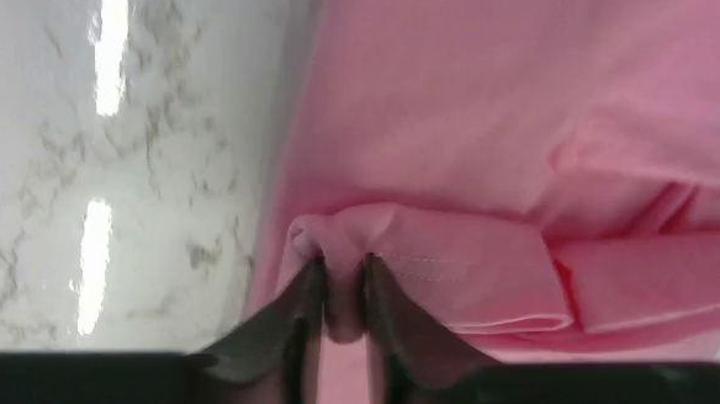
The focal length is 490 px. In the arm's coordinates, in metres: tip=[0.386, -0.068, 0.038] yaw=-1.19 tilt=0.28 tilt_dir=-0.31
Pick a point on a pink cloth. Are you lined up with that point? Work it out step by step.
Pink cloth: at (515, 123)
Where the gripper would land: (343, 265)
Error right in the picture ~ 0.056 m
Error up in the picture ~ 0.036 m
Picture right, in the arm's axes = (cos(yaw), sin(yaw)) = (cos(-1.19), sin(-1.19)) = (0.372, -0.928)
Picture up, in the arm's axes = (-sin(yaw), cos(yaw)) = (0.928, 0.372)
Move = error right * picture right + error up * picture up = 0.056 * (0.372, -0.928) + 0.036 * (0.928, 0.372) = (0.054, -0.039) m
Goal = tip + move = (0.386, -0.068) + (0.054, -0.039) = (0.440, -0.107) m
Distance to move = sqrt(0.054**2 + (-0.039)**2) = 0.067 m
Lined up (within 0.02 m)? 0.067 >= 0.02, so no
